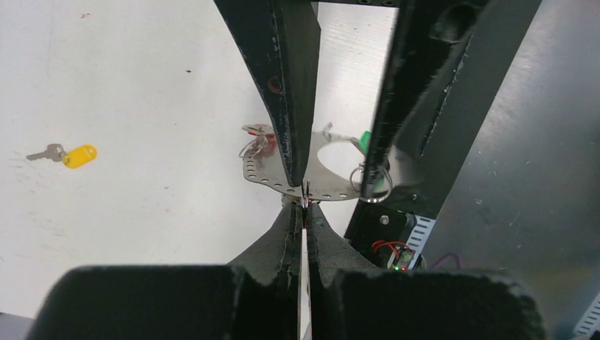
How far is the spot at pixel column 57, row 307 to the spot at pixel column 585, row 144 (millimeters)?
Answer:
607
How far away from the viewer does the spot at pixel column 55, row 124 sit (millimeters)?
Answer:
439
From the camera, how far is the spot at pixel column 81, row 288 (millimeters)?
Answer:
33
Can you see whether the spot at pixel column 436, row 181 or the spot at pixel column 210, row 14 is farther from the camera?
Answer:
spot at pixel column 436, row 181
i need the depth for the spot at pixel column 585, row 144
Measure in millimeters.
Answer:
448
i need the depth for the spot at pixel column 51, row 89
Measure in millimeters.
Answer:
426
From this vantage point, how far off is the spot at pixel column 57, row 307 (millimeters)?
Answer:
32
